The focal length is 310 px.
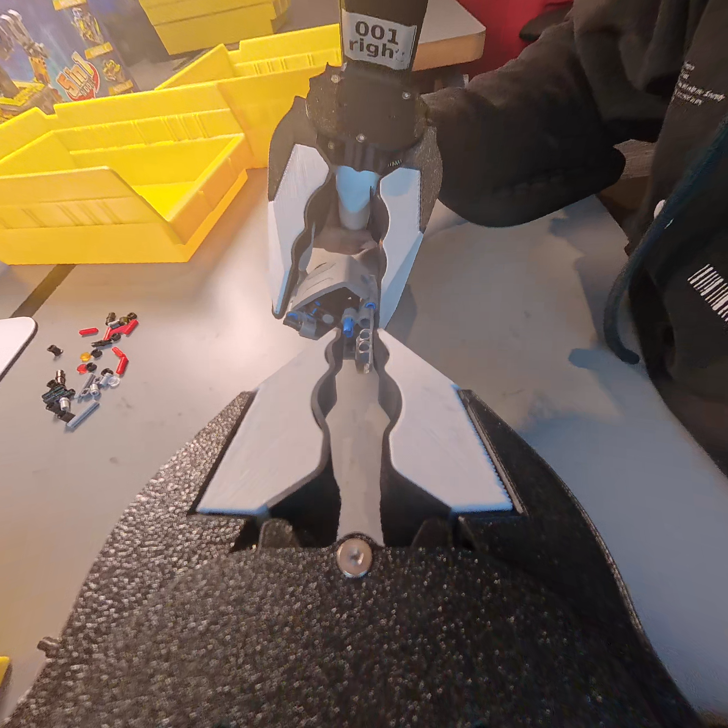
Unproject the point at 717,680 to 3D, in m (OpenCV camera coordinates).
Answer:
(0.139, 0.125, 0.120)

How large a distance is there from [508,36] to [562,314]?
913 mm

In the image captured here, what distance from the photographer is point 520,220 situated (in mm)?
294

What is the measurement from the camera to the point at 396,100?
186 millimetres

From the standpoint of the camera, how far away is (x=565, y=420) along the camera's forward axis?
0.611ft

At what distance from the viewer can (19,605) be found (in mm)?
169

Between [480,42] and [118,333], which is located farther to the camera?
[480,42]

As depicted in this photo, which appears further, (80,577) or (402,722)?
(80,577)

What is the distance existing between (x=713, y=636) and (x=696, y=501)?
56mm

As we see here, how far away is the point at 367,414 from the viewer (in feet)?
0.678

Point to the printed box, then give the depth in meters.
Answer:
(59,59), 0.418 meters

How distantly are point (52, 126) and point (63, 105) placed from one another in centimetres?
4.5

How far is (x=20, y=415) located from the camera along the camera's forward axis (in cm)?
24.6

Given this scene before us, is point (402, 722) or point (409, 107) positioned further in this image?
point (409, 107)

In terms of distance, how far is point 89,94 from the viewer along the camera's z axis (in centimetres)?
45.4

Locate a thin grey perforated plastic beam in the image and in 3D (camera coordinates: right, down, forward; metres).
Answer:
[364,350], at (0.000, -0.006, 0.135)

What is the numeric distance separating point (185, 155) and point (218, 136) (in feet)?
0.201

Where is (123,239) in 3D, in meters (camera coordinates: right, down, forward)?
(-0.249, -0.129, 0.317)

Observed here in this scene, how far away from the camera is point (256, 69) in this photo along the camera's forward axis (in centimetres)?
50.1
